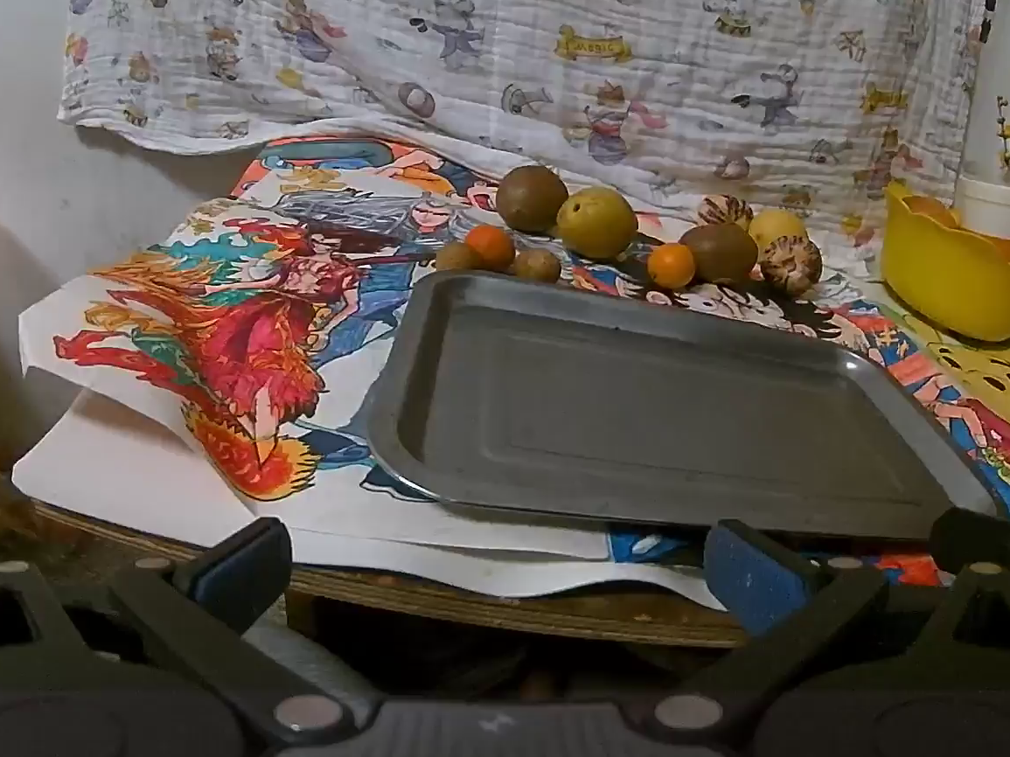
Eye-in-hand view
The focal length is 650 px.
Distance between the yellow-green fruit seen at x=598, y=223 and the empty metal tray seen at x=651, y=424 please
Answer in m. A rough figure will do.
0.20 meters
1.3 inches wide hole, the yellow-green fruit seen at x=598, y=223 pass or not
No
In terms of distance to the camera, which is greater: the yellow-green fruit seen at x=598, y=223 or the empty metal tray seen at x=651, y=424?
The yellow-green fruit
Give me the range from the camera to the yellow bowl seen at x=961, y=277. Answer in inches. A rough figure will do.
18 inches
